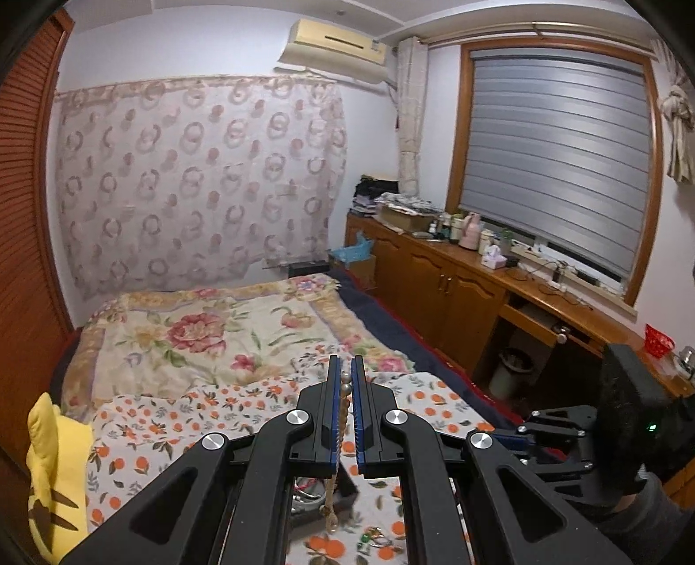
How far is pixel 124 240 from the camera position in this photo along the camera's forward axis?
1450mm

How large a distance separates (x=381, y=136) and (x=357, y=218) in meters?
0.827

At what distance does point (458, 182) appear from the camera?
1.881m

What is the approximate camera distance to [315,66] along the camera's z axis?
1635mm

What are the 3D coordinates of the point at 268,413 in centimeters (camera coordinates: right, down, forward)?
(-22.0, 36.1, 67.1)

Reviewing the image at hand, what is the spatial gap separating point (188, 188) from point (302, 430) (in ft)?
6.644

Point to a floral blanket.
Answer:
(192, 332)

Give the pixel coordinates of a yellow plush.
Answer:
(55, 460)

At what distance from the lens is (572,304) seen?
107.3cm

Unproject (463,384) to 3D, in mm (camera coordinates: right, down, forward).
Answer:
(430, 373, 892)

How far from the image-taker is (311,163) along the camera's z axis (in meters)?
1.997

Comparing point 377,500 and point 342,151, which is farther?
point 342,151

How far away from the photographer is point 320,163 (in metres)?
2.031

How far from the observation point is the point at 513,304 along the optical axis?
125.5 cm

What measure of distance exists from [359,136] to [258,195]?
100.0 cm

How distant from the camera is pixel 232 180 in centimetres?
176.4

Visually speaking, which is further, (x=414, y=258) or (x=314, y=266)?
(x=314, y=266)

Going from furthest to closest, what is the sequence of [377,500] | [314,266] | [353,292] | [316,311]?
[314,266] > [353,292] > [316,311] > [377,500]

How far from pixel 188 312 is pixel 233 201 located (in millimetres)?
1034
